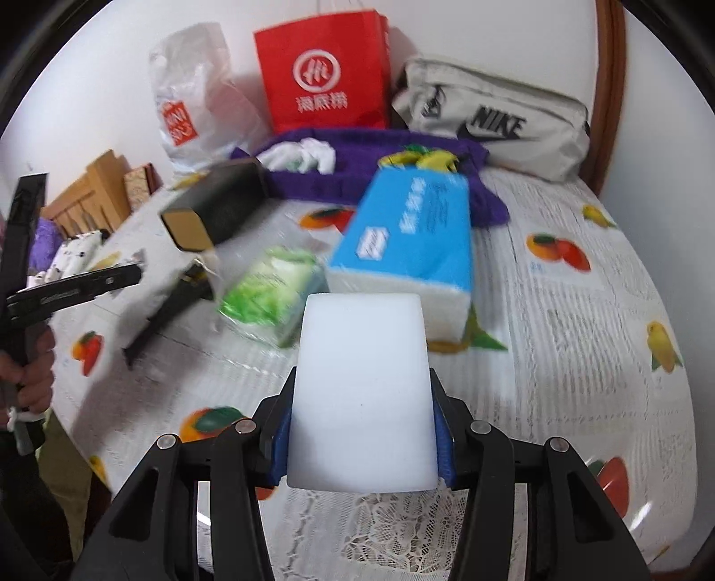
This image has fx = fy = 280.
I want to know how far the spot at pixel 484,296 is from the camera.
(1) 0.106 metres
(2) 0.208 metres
2
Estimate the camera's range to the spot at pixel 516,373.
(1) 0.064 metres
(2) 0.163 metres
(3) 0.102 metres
2
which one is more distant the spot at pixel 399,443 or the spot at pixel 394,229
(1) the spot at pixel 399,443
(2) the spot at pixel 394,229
2
